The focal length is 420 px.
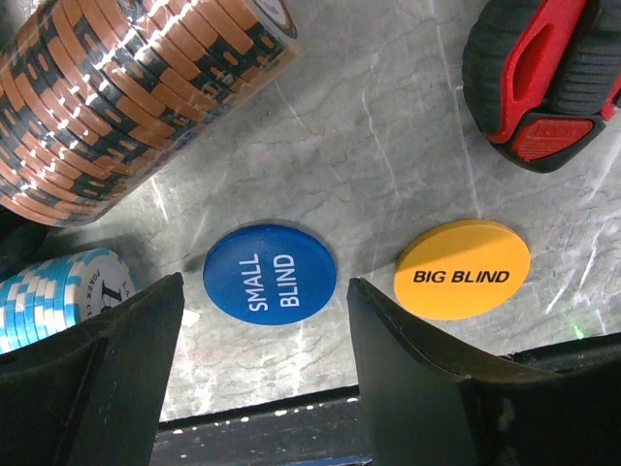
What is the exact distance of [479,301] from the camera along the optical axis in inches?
6.51

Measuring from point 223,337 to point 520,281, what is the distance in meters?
0.12

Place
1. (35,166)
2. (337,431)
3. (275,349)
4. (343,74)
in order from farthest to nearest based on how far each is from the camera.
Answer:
(337,431)
(275,349)
(343,74)
(35,166)

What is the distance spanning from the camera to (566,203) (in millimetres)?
143

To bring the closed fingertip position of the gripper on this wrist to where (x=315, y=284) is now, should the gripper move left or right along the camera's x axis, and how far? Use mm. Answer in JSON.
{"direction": "right", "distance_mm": 18}

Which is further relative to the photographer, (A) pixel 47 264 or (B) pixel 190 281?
(B) pixel 190 281

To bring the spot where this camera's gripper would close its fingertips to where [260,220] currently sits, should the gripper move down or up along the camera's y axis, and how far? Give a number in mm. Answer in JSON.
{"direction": "up", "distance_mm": 22}

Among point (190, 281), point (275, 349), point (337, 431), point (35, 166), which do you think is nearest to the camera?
point (35, 166)

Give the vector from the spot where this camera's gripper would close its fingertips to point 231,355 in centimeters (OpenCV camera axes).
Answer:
(-1.9, 3.7, 3.9)

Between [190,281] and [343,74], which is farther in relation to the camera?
[190,281]

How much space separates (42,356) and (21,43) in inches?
2.31

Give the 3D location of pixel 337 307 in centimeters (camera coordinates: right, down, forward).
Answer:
(1.0, 3.0, 17.0)

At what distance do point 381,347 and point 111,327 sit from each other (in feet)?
0.20

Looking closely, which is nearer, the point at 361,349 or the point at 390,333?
the point at 390,333

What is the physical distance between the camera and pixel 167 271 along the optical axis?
6.06 inches

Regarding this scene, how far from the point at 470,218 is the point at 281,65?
0.299 ft

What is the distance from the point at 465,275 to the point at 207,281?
0.09 m

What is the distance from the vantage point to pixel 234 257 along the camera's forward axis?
0.15m

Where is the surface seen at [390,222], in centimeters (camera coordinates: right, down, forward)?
(2.7, -0.3, 14.5)

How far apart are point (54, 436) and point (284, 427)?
183 millimetres

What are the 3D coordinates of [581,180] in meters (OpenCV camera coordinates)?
(0.085, -0.017, 0.137)

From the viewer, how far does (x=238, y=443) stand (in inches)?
9.36

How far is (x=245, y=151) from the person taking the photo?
125mm

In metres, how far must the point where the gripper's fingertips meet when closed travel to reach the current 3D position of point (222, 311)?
0.03

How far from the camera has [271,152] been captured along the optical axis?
0.13 metres

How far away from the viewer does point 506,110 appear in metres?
0.10

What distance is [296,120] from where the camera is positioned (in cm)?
12.0
